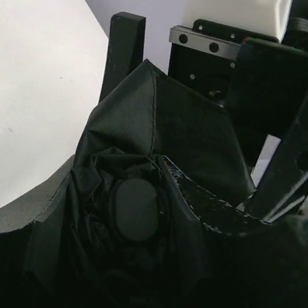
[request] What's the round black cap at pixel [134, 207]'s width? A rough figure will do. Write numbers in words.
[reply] fifteen millimetres
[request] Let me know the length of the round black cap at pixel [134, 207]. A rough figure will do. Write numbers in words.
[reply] twenty-two millimetres
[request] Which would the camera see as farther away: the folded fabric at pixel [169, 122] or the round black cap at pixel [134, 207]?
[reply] the folded fabric
